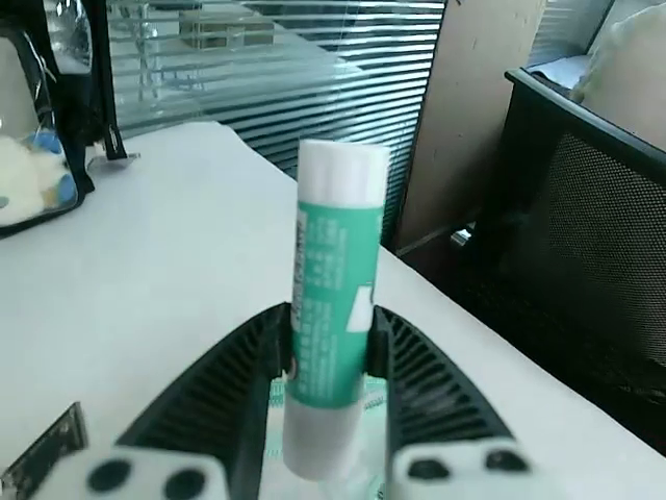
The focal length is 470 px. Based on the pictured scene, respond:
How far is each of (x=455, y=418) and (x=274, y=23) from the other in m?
0.73

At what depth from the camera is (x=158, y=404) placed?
9.6 cm

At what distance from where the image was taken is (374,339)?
12.9 cm

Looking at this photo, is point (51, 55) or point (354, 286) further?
point (51, 55)

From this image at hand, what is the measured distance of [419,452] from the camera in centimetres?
8.3

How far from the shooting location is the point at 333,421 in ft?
0.44

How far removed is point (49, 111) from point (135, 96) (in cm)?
21.6

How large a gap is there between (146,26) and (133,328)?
382 millimetres

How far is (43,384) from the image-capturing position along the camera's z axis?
378 millimetres

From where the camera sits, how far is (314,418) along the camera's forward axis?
0.13 m

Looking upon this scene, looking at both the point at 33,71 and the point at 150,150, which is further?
the point at 150,150

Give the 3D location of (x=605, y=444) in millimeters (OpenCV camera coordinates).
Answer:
(254, 184, 435)

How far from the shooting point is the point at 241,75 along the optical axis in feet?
2.37

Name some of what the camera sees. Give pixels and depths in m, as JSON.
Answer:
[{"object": "glue stick", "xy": [330, 260], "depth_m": 0.122}]

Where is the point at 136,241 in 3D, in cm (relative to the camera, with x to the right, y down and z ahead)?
(-20.9, -0.3, 51.8)

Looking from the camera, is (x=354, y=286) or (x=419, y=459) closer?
(x=419, y=459)

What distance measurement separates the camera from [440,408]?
0.10 meters

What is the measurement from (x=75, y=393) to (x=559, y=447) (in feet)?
1.36
